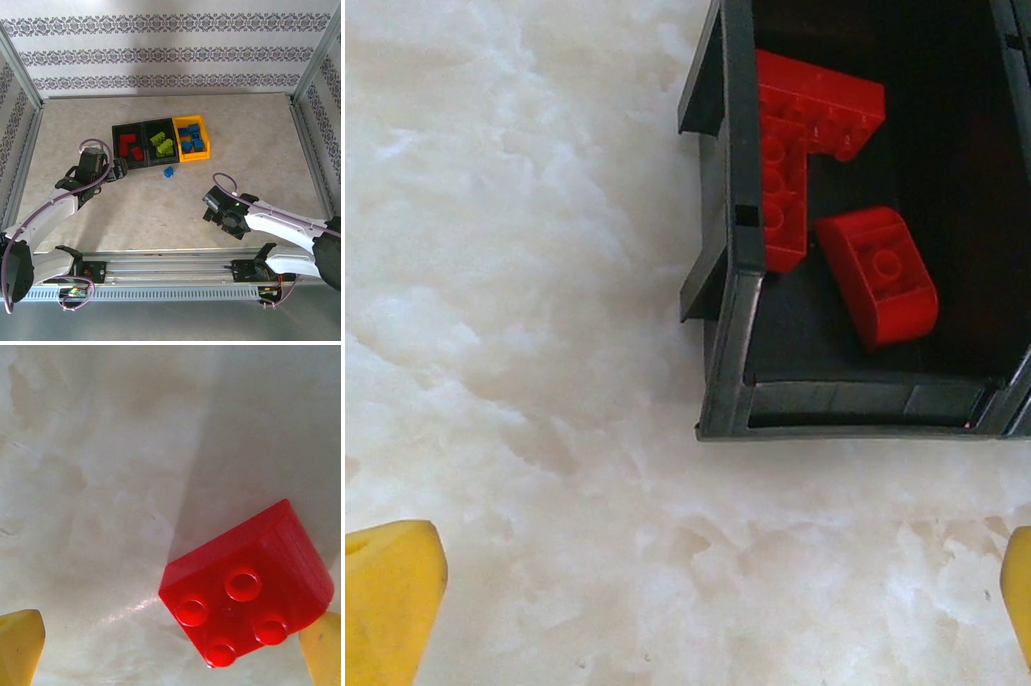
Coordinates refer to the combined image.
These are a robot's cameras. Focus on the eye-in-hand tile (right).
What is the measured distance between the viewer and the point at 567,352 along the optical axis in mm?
217

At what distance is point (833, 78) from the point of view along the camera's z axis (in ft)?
0.793

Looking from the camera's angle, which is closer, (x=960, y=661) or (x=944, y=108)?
(x=960, y=661)

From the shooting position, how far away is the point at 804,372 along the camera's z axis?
0.611 feet

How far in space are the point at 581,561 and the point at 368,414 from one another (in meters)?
0.089

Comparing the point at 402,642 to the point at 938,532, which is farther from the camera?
the point at 938,532

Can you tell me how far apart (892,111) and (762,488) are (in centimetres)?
19.3

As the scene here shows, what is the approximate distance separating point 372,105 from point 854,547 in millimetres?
261

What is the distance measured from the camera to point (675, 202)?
0.811 feet

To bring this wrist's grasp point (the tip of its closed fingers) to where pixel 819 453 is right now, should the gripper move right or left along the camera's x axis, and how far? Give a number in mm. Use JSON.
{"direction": "right", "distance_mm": 47}

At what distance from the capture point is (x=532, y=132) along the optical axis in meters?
0.243

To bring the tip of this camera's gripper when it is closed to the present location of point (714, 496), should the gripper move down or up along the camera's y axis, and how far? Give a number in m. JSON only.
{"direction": "down", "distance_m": 0.023}

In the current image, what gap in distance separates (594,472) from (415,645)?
0.383ft

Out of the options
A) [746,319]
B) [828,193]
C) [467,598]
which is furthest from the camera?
[828,193]

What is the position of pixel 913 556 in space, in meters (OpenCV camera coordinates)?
(0.091, 0.086, 0.220)

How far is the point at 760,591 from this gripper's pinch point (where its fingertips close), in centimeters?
12.6

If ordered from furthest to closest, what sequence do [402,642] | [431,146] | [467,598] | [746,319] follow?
1. [431,146]
2. [467,598]
3. [746,319]
4. [402,642]

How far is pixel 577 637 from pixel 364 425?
0.102 m

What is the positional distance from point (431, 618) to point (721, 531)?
0.424 feet

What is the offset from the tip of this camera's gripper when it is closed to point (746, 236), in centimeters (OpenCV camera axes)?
(1.0, -6.5, 6.4)

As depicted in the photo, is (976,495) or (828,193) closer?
(976,495)

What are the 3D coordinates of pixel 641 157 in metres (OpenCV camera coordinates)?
(-0.020, -0.082, 0.251)

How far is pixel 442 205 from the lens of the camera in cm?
22.5

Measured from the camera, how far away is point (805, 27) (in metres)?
0.229

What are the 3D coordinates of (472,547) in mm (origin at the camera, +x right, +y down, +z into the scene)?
(-72, 69, 190)

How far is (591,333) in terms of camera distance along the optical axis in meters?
0.221

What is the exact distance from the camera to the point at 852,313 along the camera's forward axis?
23.8 cm
